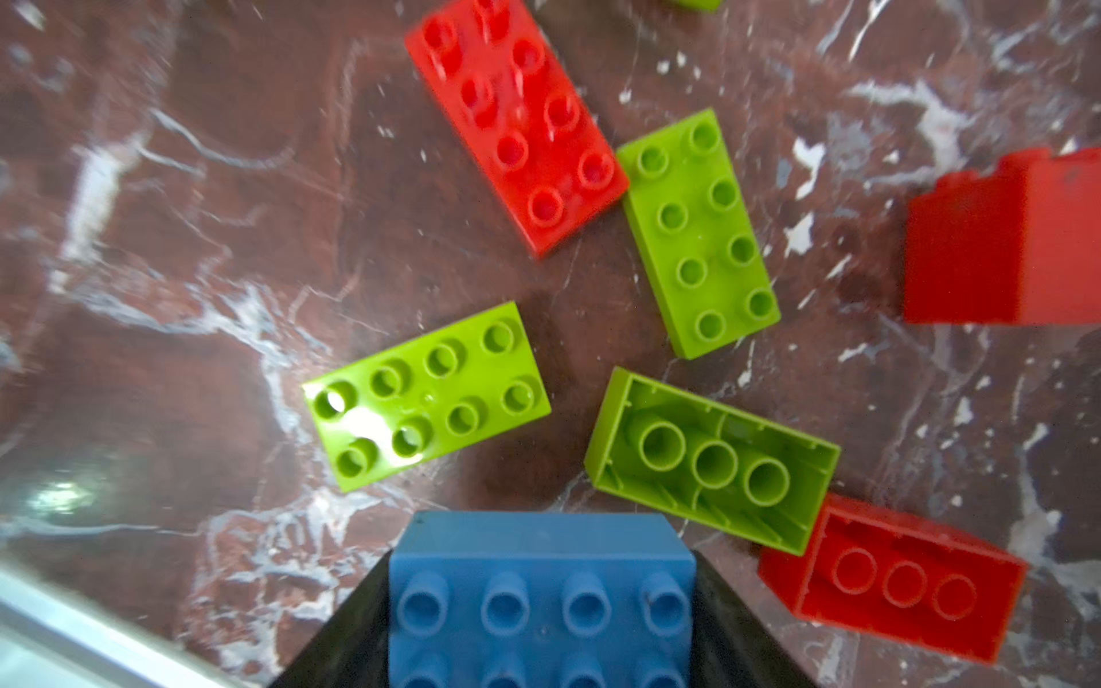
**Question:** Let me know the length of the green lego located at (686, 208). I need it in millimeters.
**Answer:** 64mm or so.

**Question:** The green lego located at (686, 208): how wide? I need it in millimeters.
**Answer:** 33mm

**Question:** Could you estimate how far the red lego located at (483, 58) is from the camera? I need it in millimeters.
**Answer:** The camera is 103mm from the red lego located at (483, 58).

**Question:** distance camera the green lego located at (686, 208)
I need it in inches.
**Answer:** 4.4in.

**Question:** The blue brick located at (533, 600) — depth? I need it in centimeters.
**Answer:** 7.6cm from the camera.

